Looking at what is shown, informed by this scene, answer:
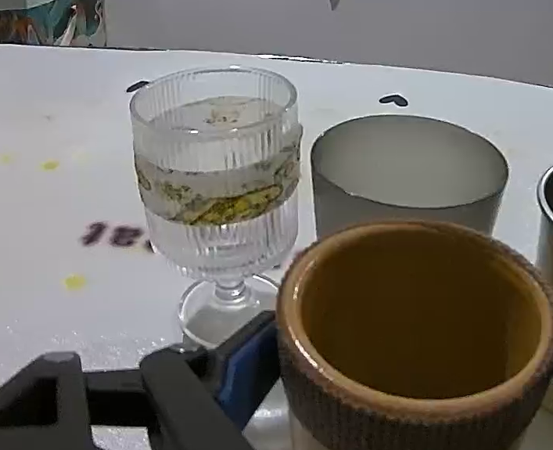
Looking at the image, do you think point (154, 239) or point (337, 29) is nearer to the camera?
point (154, 239)

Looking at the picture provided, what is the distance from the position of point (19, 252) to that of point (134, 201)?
0.09m

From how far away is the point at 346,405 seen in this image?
0.12 metres

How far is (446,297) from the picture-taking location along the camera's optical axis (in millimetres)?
163

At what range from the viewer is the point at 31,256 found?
35.1cm

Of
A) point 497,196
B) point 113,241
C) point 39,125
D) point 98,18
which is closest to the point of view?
point 497,196

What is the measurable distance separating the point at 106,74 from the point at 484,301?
540mm

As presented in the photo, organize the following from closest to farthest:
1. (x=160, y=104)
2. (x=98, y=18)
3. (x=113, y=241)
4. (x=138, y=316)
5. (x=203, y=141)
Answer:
(x=203, y=141), (x=160, y=104), (x=138, y=316), (x=113, y=241), (x=98, y=18)

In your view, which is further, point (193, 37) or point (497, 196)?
point (193, 37)

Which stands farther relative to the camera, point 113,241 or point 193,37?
point 193,37

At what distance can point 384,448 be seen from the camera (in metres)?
0.12

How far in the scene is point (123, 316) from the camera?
1.015 ft

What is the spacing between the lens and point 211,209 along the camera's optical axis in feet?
0.76

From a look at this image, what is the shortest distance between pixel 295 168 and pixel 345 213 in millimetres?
47

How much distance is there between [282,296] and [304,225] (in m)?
0.24

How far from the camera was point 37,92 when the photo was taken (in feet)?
1.88

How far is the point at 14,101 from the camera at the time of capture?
0.55 m

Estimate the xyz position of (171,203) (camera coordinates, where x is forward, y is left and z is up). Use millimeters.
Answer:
(234, 43, 8)

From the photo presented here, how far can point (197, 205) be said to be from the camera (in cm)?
23.0

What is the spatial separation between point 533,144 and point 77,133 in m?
0.40

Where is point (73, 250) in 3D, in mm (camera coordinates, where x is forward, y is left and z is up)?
(357, 131, -17)

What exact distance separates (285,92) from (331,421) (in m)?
0.16

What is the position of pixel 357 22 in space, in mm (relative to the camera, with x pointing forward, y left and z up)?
(1170, -159, 426)
